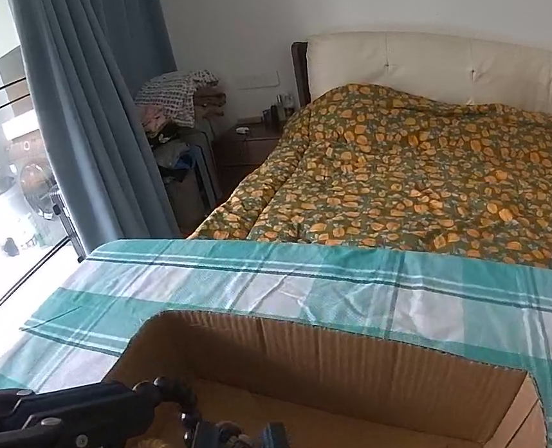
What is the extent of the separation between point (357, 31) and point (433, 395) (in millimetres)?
2086

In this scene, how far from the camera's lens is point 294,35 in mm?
2092

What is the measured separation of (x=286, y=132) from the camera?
1.95 metres

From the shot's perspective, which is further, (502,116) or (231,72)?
(231,72)

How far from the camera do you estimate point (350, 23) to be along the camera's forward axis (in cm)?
196.2

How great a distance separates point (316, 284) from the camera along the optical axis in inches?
18.13

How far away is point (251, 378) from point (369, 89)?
69.59 inches

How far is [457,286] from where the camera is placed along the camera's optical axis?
426 millimetres

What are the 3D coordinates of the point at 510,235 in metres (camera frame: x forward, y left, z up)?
(1.016, -0.681, 0.009)

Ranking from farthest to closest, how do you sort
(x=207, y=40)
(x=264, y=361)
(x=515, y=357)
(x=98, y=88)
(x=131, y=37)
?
(x=207, y=40), (x=131, y=37), (x=98, y=88), (x=515, y=357), (x=264, y=361)

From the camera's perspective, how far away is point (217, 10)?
2143mm

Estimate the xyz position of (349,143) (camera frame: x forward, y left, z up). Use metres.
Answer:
(1.713, -0.320, 0.367)

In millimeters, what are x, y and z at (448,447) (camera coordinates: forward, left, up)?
(249, -139, -162)

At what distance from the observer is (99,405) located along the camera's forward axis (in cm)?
12.7

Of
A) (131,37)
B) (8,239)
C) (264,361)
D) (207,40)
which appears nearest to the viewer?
(264,361)

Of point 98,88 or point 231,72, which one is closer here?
point 98,88

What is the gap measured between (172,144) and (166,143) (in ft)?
0.13

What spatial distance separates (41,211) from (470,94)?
8.336ft

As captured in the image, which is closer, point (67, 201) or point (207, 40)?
point (67, 201)

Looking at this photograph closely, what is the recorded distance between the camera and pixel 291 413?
30.2cm

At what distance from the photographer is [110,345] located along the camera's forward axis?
412 mm

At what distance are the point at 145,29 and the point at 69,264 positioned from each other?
149.7 cm

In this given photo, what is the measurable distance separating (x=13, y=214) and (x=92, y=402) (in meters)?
2.88
